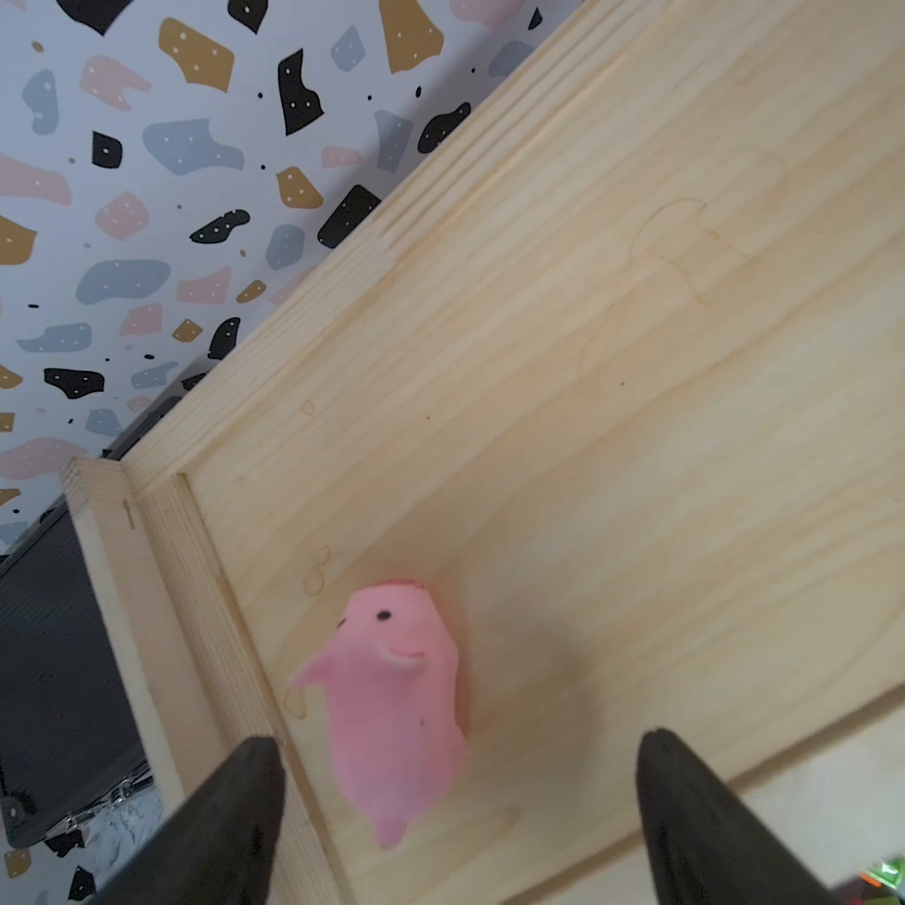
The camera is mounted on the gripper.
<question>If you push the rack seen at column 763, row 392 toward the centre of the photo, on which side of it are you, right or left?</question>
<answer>Right.</answer>
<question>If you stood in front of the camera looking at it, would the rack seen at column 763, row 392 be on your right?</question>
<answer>No.</answer>
